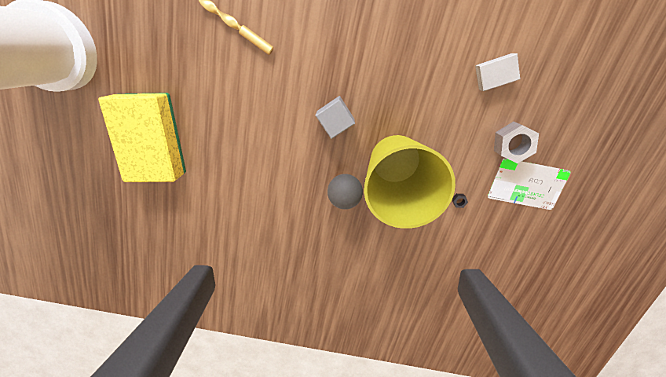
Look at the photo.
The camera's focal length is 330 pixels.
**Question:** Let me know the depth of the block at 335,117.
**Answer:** 35.0 centimeters

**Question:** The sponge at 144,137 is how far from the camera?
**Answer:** 36.4 centimeters

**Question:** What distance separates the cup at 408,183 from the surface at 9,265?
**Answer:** 58.4 centimeters

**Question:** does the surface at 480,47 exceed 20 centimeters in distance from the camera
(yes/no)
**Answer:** Yes

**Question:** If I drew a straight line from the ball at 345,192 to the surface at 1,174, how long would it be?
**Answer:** 44.5 centimeters

